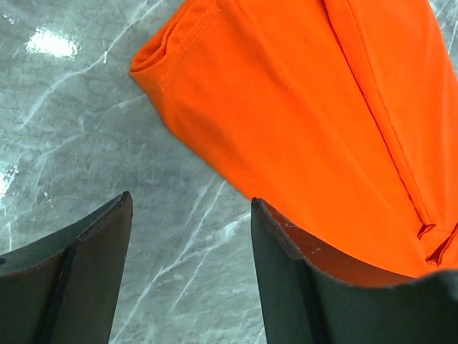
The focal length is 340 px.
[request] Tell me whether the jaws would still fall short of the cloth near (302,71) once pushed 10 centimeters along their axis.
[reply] Yes.
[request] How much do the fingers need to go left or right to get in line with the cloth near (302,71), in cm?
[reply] Right 8.2 centimeters.
